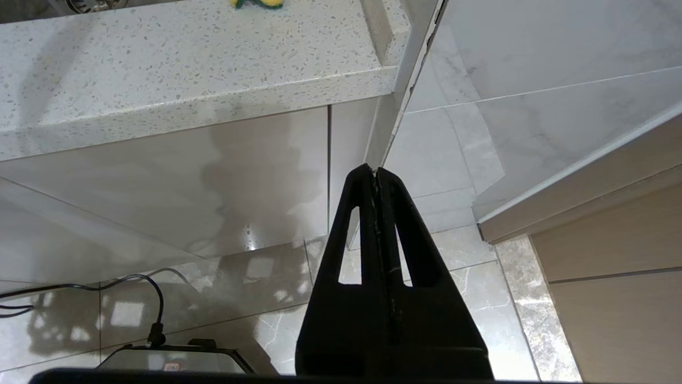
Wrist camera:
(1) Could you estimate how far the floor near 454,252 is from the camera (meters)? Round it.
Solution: Looking through the camera, the floor near 454,252 is about 1.11 m away.
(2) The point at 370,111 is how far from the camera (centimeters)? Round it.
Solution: Looking through the camera, the point at 370,111 is about 37 cm away.
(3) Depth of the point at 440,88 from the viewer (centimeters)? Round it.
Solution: The camera sees the point at 440,88 at a depth of 32 cm.
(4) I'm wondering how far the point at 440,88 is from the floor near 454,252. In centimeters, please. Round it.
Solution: The segment joining the floor near 454,252 and the point at 440,88 has a length of 88 cm.
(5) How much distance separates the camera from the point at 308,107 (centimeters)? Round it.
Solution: From the viewpoint of this photo, the point at 308,107 is 31 cm away.
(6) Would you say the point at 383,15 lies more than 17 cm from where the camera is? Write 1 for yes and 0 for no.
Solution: 1
